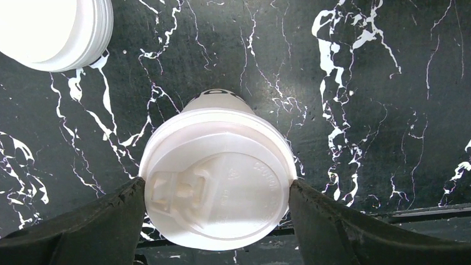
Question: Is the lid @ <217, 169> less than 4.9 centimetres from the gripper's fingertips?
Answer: yep

